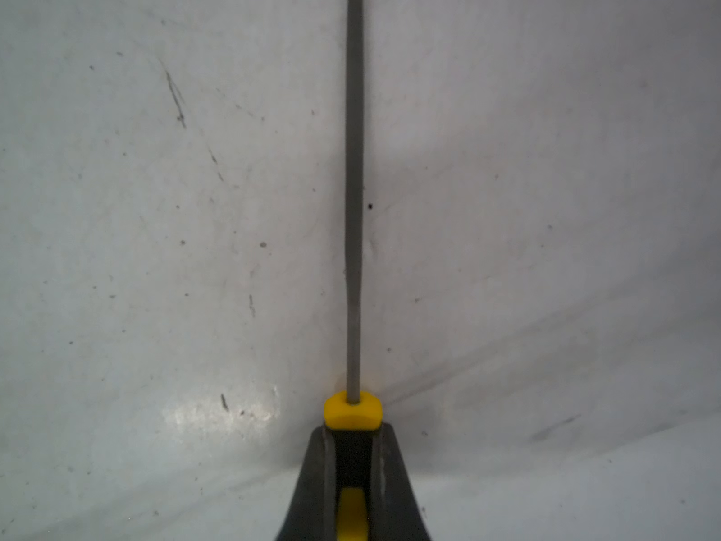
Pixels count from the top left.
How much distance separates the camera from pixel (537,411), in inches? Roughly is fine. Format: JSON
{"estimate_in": 4}

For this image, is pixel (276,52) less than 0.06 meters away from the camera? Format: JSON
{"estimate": false}

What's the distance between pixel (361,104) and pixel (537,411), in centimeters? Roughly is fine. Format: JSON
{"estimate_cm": 10}

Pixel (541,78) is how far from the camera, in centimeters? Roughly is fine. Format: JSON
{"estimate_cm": 8}

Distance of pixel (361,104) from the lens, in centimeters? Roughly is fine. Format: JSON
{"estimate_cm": 8}

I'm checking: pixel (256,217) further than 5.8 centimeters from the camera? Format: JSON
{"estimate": true}

